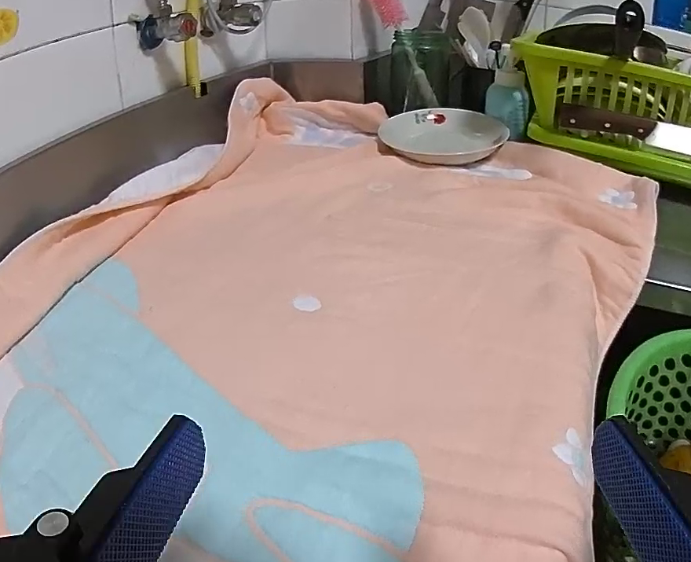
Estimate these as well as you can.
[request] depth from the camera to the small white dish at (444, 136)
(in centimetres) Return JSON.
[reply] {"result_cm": 66.7}
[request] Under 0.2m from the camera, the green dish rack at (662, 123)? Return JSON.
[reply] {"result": false}
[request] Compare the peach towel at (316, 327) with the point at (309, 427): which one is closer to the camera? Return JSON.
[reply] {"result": "point at (309, 427)"}
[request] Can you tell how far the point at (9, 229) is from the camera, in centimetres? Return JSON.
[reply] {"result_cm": 39.7}
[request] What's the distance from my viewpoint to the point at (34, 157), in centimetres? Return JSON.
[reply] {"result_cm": 41.0}
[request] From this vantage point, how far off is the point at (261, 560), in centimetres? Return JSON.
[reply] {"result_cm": 20.4}
